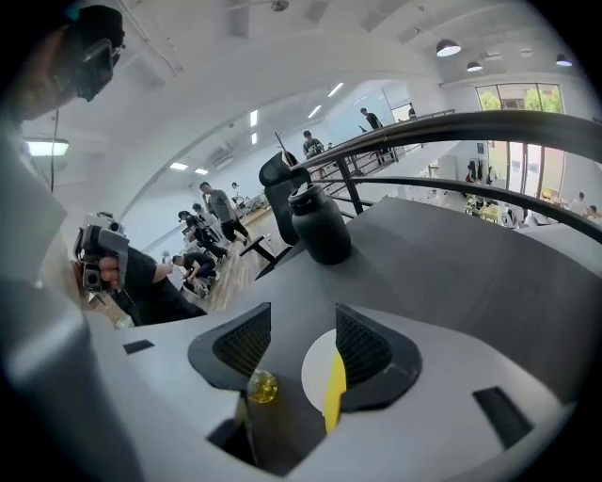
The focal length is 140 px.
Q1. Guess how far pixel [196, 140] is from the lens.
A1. 56.2in

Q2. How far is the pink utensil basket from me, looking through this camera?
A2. not in the image

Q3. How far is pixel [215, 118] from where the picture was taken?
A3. 54.0in

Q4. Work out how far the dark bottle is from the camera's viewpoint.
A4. 12.7in

